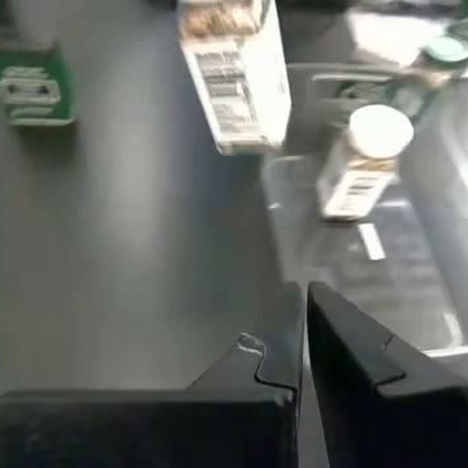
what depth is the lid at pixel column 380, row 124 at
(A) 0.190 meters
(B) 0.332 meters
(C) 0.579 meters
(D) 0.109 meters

(B)

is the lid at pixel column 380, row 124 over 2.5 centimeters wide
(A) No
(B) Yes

(B)

